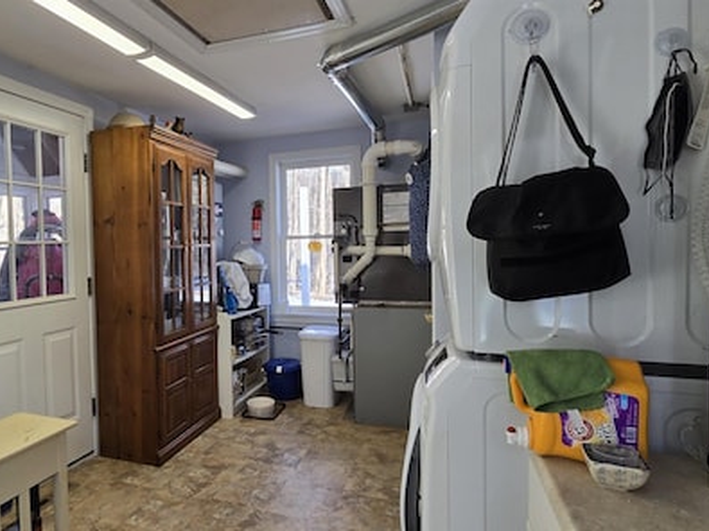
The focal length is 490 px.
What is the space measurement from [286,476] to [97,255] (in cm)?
184

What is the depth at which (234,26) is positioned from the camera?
7.42ft

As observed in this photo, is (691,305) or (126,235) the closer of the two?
(691,305)

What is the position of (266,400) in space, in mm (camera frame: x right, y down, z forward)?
(-739, 1116, 4007)

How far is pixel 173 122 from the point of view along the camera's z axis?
341cm

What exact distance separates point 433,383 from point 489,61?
2.79 feet

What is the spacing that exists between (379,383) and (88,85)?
2.92 m

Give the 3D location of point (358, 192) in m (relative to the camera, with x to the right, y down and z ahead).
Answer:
(0.00, -0.59, 4.10)

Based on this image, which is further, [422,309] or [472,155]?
[422,309]

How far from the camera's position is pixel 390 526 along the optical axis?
8.18ft

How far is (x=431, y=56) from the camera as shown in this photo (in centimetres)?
297

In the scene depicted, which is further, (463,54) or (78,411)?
(78,411)

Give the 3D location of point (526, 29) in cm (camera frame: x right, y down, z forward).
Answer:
(41, -59, 132)

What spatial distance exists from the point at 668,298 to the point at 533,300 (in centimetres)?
30

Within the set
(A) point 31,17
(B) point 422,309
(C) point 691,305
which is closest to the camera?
(C) point 691,305

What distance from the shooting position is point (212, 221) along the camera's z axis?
3846mm

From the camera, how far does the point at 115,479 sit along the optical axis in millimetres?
2753

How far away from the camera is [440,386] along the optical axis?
54.3 inches

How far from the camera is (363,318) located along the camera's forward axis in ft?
12.7

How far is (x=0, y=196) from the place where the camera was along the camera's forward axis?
94.4 inches

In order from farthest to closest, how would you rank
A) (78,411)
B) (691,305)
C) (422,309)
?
(422,309) > (78,411) > (691,305)

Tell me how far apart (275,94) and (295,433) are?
2.45 m

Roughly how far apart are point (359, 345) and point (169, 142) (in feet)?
6.71
